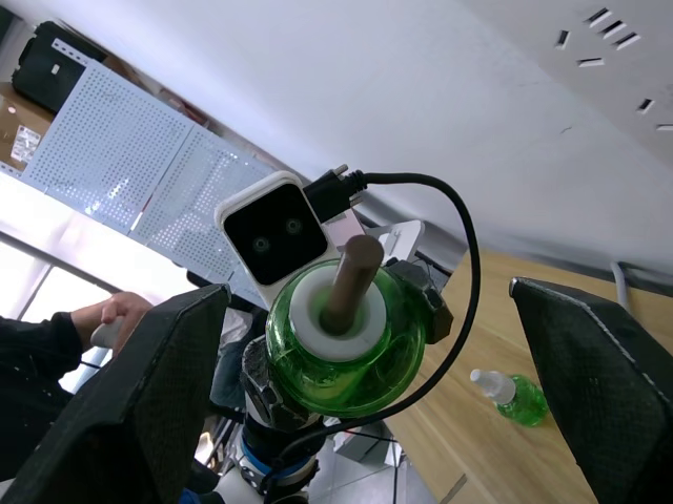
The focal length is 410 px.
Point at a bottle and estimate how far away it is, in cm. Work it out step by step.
Position in the image: (519, 399)
Endpoints: (491, 372), (540, 421)
Size in the image = √((540 - 491)² + (421 - 372)²) = 69 px
Actual size ≈ 7.1 cm
Distance = focal length · actual size / size in the image = 410 · 7.1 / 69 = 42.2 cm
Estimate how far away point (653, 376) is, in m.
0.061
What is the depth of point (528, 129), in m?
0.299
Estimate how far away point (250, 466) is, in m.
0.316
